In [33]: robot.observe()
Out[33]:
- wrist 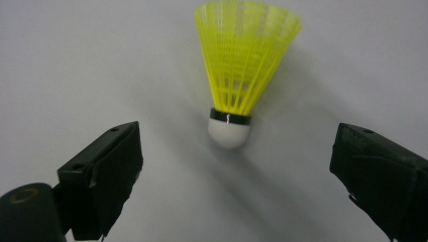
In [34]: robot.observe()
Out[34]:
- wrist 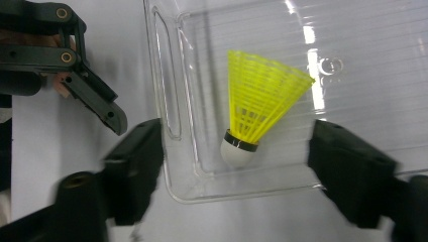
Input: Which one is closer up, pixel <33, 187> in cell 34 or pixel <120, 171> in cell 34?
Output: Pixel <120, 171> in cell 34 is nearer the lens.
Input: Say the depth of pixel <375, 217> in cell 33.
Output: That's 2.7 inches.
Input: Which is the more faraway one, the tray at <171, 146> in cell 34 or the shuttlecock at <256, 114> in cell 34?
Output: The tray is further.
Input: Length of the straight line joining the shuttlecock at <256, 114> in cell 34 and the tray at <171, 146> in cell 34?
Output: The distance is about 3.2 inches.
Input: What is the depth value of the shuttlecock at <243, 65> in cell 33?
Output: 4.7 inches from the camera.
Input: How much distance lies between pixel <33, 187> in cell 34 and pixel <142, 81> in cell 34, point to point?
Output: The distance is about 5.8 inches.
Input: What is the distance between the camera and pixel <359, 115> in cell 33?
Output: 6.0 inches from the camera.
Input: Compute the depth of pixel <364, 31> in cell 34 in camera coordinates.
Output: Approximately 7.3 inches.
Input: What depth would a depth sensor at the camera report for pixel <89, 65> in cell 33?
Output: Looks like 6.7 inches.
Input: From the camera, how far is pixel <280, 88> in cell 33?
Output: 6.2 inches or so.
